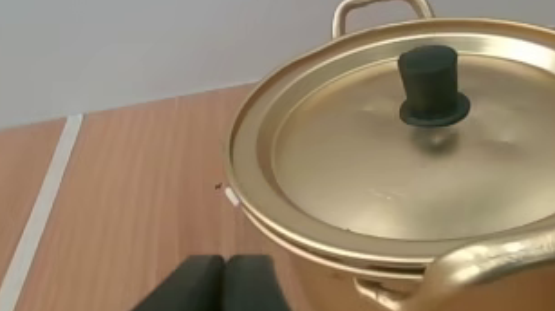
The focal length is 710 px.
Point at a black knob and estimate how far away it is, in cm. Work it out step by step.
Pixel: (432, 105)
Edges: (432, 45), (435, 125)
Size in the image = sqrt((435 - 432)**2 + (125 - 45)**2) = 80 px
Physical size ~ 3.1 cm
Distance = focal length * physical size / size in the image = 710 * 3.1 / 80 = 27.5 cm
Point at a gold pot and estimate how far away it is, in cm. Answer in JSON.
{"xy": [449, 172], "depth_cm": 24.9}
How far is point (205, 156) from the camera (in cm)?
42.3
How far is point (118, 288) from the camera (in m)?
0.335
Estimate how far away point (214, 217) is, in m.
0.370
